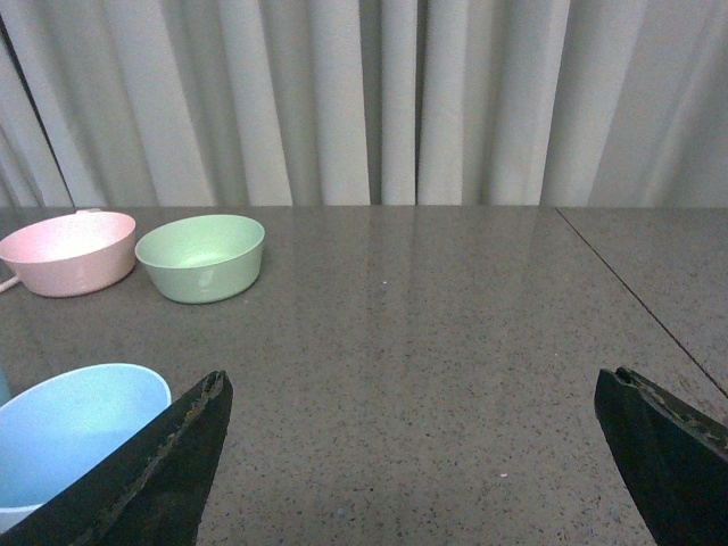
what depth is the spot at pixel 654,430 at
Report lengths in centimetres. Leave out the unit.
8.2
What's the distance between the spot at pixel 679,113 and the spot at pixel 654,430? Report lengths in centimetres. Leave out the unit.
66.0
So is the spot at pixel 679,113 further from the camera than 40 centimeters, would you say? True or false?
true
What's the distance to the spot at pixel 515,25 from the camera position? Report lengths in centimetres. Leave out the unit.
52.7
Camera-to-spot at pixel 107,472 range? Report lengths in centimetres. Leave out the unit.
6.7
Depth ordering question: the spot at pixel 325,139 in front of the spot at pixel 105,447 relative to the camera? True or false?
false
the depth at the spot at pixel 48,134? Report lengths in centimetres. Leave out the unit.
58.5
